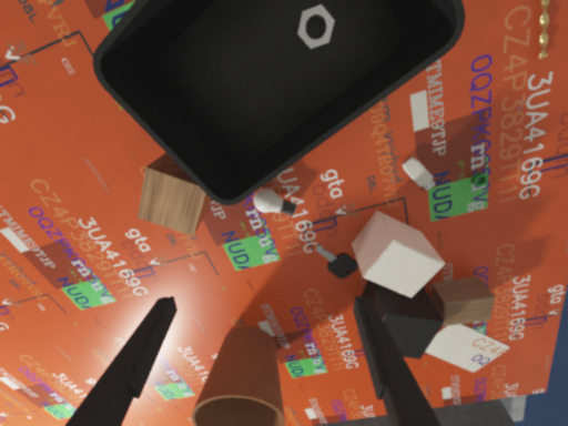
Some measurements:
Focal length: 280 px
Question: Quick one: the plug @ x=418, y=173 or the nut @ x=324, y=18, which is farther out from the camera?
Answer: The plug

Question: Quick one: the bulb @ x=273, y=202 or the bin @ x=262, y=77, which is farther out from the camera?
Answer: The bulb

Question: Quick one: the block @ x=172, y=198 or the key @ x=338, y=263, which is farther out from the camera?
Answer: The key

